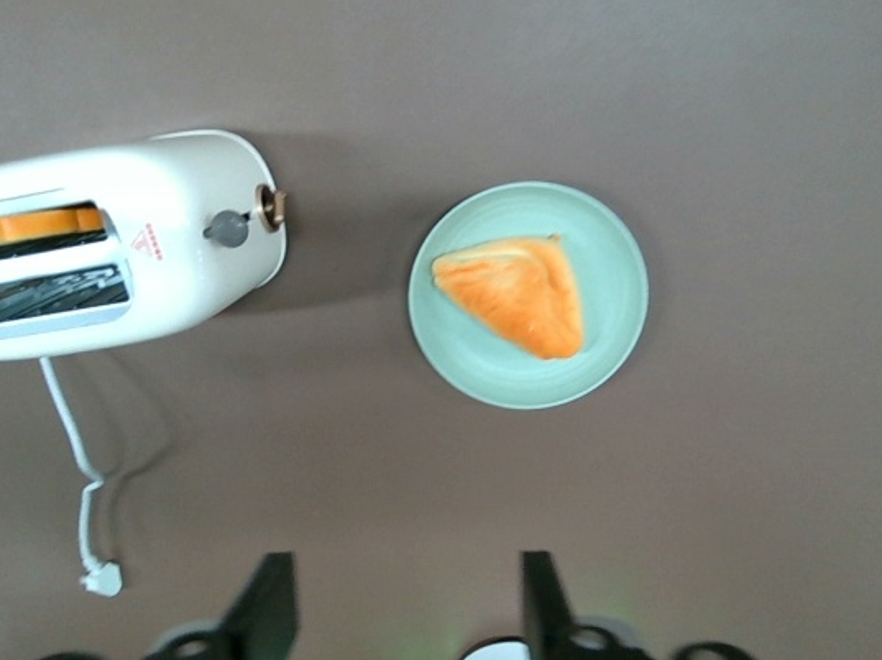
Of the toaster and the toast slice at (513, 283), which one is farther from the gripper's fingertips? Answer: the toast slice
Moving the toaster horizontally to reach the plate at (480, 362): right or left? Answer: right
Relative to the camera, is the toaster closer or farther than the plate at (480, 362)? Answer: closer
To be placed on the toaster, does the plate at (480, 362) have to go down or up in the frame? Answer: up
